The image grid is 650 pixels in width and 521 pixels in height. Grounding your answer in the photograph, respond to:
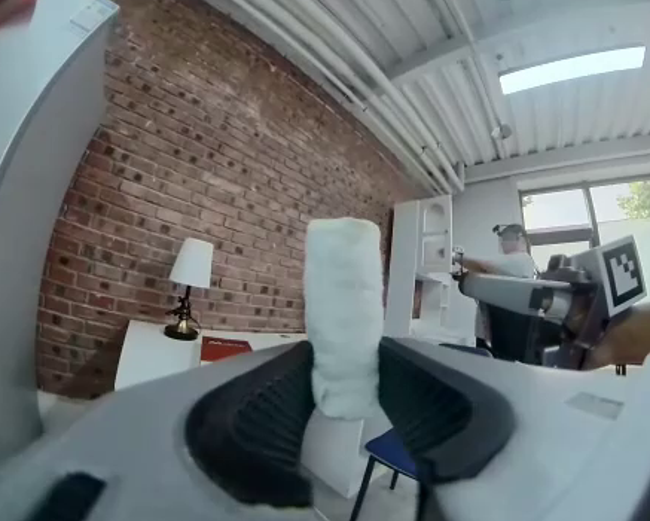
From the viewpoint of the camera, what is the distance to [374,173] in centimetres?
193.8

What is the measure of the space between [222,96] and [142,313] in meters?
1.155

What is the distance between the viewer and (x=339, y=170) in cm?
162.7

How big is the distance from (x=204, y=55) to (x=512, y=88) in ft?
6.703

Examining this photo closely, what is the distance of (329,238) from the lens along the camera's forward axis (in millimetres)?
105

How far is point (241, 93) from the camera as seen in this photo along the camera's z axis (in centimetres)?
105.9

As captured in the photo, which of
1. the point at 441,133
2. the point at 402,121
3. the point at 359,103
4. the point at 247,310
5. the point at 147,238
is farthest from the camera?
the point at 441,133

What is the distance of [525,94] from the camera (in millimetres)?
1297

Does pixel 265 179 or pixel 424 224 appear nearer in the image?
pixel 265 179

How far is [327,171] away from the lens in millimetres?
1540

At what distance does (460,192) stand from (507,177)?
686mm

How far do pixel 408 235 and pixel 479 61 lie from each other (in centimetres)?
157.4

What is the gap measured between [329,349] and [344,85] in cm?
188.3

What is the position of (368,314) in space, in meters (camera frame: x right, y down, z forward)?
(0.020, 0.026, 0.105)

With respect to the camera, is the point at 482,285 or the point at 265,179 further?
the point at 265,179

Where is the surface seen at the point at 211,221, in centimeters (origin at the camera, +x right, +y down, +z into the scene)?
(-55.1, -18.3, 102.2)

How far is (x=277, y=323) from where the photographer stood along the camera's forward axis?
1276mm

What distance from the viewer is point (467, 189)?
2.696 metres

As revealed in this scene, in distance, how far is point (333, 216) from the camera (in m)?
1.583

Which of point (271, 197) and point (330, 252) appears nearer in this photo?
point (330, 252)

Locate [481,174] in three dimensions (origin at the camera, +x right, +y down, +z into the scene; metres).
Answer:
(2.102, -1.119, 2.490)

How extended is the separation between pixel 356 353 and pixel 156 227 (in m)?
1.072

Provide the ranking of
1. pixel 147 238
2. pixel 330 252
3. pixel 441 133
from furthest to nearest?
pixel 441 133 > pixel 147 238 > pixel 330 252
